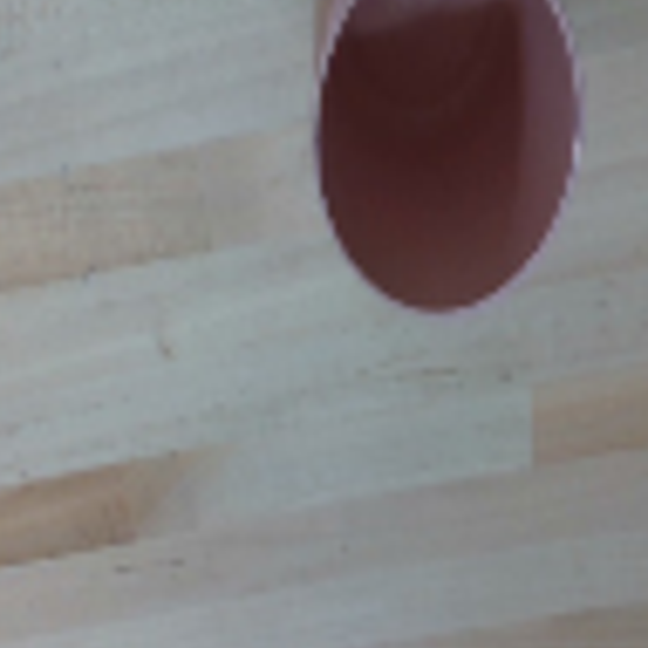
What's the z-distance of the pink cup at (446, 133) from the camera? (Unit: millimeters) Reply in plain English. -> Somewhere near 329 mm.
Distance, the pink cup at (446, 133) to the point at (269, 426)? (Unit: millimeters) Reply in plain English. -> Somewhere around 137 mm.
Give me the range from the camera to the point at (494, 146). (Unit: millimeters) Reply in plain English. -> 301 mm, roughly.
is the point at (467, 637) closer than 1000 mm to the camera
Answer yes or no. -> yes
what is distance between the point at (501, 371) and the point at (501, 324)
(Unit: millimeters) Reply in plain English. -> Best guess: 19 mm.
Under 930 mm from the camera, the point at (494, 590)? Answer yes or no. -> yes
please estimate depth for the point at (221, 337)
(Unit: millimeters) Reply in plain English. -> 381 mm.
From the viewpoint of this shot, is the point at (269, 426) under 1000 mm away? Answer yes or no. -> yes
